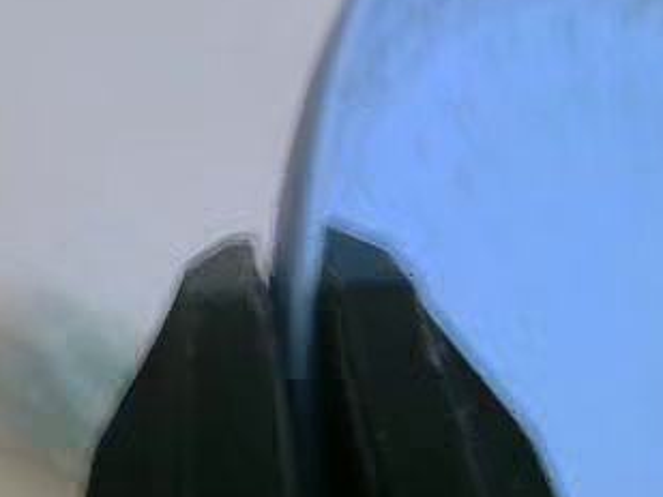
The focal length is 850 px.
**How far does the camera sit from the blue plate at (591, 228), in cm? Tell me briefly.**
The blue plate at (591, 228) sits 15 centimetres from the camera.

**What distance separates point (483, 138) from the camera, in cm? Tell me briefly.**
Point (483, 138) sits 14 centimetres from the camera.

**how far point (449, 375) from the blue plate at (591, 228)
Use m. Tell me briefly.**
Point (449, 375) and the blue plate at (591, 228) sit about 0.09 metres from each other.

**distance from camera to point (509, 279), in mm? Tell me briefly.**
Relative to the camera, point (509, 279) sits at a depth of 138 millimetres.

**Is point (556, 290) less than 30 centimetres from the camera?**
yes

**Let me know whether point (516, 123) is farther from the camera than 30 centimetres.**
no

